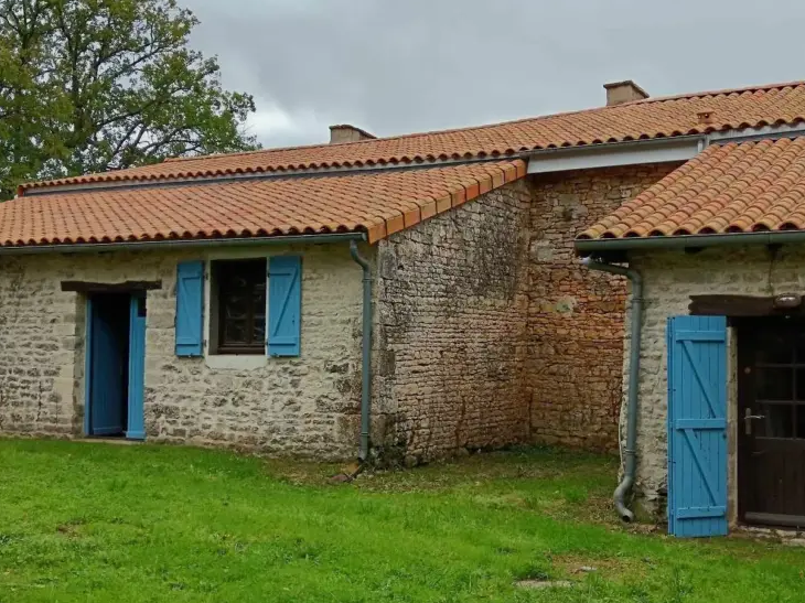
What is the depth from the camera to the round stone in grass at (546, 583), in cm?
594.9
